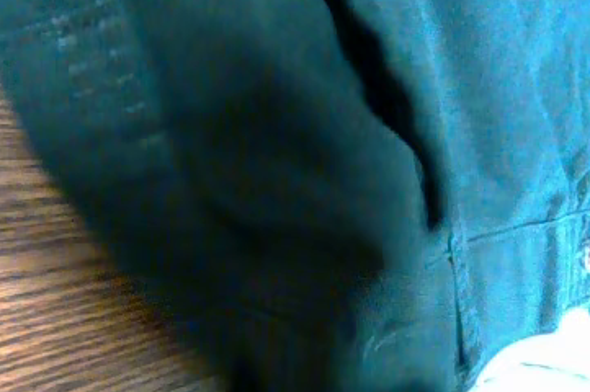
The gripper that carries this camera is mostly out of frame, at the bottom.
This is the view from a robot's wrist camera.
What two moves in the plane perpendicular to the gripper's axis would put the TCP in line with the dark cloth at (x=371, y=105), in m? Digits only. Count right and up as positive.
[0.010, 0.038]
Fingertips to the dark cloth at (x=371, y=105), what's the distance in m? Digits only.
0.062
